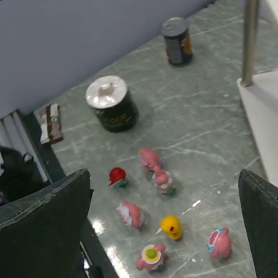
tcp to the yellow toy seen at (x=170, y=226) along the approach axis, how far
About 13.2 centimeters.

